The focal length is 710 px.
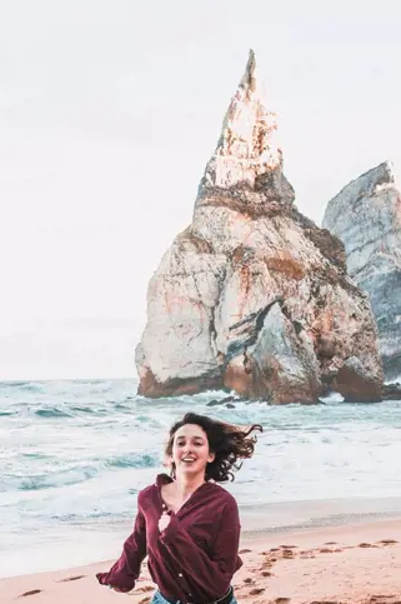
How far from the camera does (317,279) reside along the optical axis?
5188 cm

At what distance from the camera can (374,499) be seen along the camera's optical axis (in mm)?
11568

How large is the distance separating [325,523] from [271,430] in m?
15.7

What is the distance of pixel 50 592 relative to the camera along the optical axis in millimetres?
6328

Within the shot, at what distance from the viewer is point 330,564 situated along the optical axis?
6425mm

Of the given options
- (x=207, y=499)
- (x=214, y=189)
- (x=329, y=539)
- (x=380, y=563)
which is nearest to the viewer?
(x=207, y=499)

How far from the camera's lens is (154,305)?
2123 inches

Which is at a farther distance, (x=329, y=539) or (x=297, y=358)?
(x=297, y=358)

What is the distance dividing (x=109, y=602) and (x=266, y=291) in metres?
43.9

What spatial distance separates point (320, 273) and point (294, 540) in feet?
149

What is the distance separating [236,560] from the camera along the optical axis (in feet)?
8.95

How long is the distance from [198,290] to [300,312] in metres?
7.95

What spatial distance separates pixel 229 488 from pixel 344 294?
41.1 m

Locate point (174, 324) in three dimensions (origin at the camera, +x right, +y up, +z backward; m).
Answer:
(-1.93, -1.66, -52.45)

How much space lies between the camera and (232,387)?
160ft

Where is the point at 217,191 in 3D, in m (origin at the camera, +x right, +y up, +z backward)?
(1.35, 8.49, -55.59)

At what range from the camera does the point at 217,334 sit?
51.3 m

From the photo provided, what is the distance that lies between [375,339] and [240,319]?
10.9 meters

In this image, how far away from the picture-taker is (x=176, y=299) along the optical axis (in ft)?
174

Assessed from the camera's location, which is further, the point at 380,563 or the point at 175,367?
the point at 175,367

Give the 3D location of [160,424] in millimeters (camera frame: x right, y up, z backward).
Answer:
(-1504, -4609, -26707)

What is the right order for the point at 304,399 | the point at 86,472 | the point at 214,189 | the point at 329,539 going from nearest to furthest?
the point at 329,539, the point at 86,472, the point at 304,399, the point at 214,189

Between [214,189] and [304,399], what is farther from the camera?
[214,189]
